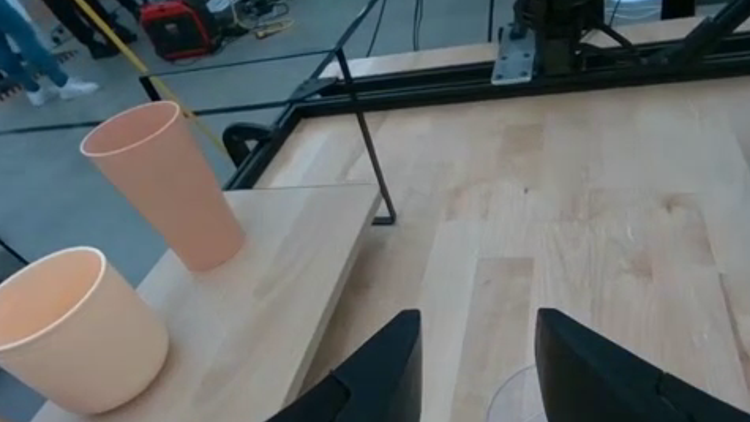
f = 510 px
Operator: Compared with the right side of the image, does the left side show less or more of the pale orange cup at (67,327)?
a) more
b) less
Robot: a
Operator: To protect a centred gripper from the pale orange cup, on which side should a bumper pad go, left or right?
a) left
b) right
Robot: a
